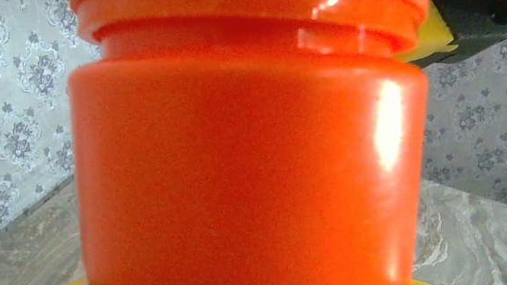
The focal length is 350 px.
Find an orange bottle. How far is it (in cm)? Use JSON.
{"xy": [249, 112], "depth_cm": 4.4}
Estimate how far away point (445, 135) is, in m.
0.61
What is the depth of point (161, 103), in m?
0.04
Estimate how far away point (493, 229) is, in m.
0.51
